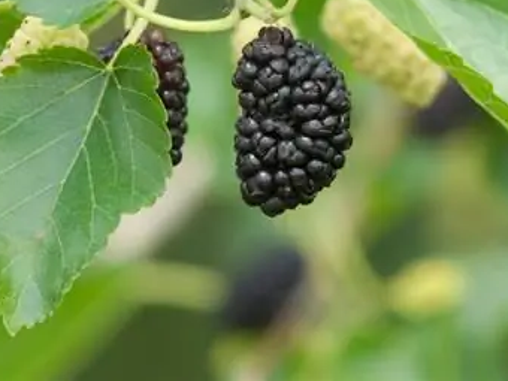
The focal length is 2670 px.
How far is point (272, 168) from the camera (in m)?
0.342
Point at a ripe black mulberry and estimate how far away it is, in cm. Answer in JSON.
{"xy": [289, 121], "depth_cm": 34.5}
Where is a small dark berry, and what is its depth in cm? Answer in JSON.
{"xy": [166, 84], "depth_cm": 35.6}
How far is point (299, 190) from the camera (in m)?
0.344
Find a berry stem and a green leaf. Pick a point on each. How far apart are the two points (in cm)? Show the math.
Berry stem: at (178, 21), depth ≈ 35.0 cm
Green leaf: at (57, 169), depth ≈ 35.0 cm
Offset in the image plane ≈ 2.5 cm
Depth offset = 35.0 - 35.0 = 0.0 cm
Total distance = √(offset in the image plane² + depth offset²) = √(2.5² + 0.0²) = 2.5 cm
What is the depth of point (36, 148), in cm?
35.1
